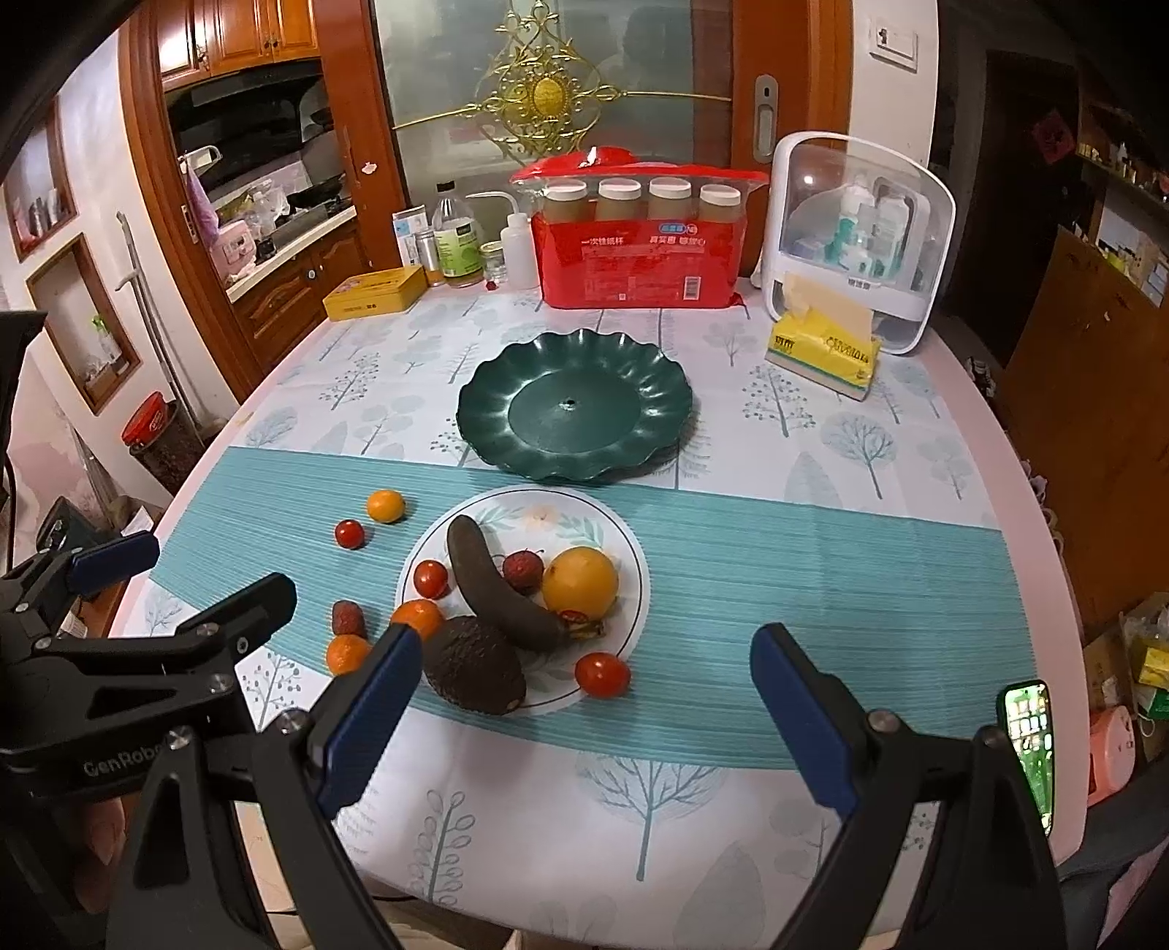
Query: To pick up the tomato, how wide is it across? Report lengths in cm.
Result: 3.7 cm
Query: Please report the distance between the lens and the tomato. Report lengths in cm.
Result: 26.9 cm
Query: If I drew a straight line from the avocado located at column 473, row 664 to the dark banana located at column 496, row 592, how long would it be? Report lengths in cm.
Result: 6.5 cm
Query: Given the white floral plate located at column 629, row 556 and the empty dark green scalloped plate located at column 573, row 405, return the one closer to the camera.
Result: The white floral plate
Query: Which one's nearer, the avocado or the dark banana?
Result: The avocado
